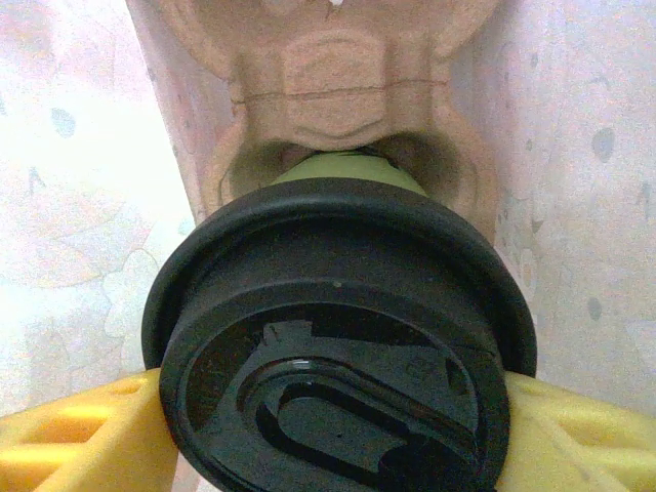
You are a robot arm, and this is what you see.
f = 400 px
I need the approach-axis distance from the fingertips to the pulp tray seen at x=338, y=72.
7.1 cm
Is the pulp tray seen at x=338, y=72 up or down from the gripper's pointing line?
Up
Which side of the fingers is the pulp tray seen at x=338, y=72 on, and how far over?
Right by 0.2 cm
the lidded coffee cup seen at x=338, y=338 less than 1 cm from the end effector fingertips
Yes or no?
No
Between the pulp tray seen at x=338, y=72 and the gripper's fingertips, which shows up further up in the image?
The pulp tray seen at x=338, y=72
